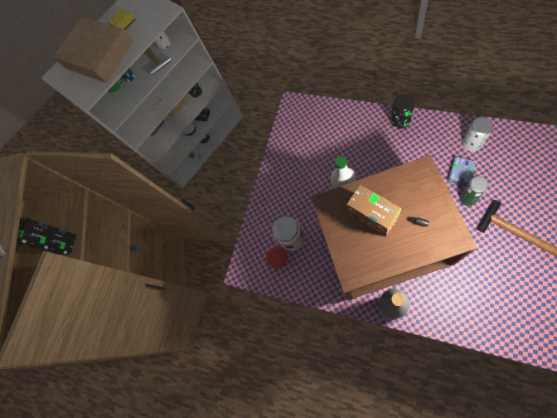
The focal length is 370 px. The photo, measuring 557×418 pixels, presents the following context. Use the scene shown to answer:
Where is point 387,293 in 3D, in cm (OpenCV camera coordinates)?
(28.9, 22.1, 94.3)

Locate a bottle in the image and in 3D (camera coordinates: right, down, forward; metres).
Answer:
[395, 301], at (0.277, 0.217, 0.842)

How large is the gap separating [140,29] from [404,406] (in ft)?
6.63

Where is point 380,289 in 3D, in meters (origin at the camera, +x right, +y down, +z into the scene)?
(0.325, 0.252, 1.132)

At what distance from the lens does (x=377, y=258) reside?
0.94 metres

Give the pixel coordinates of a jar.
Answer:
(288, 233)

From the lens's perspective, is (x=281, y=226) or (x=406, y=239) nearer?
(x=406, y=239)

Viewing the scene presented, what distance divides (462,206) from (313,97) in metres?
0.68

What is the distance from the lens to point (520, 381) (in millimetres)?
1562

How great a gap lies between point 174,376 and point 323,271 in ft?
3.89

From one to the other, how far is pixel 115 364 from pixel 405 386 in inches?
58.87

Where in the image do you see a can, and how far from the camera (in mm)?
[477, 133], 1109 mm

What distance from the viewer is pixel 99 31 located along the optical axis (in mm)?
1526

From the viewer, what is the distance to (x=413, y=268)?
912 millimetres

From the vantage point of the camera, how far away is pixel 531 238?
1.06m

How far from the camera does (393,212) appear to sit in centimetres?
88.9

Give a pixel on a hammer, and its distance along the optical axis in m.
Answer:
[526, 235], 1.070 m

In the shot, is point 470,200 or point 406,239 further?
point 470,200

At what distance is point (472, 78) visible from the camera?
207.3cm

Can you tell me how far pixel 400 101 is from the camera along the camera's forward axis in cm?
120.5
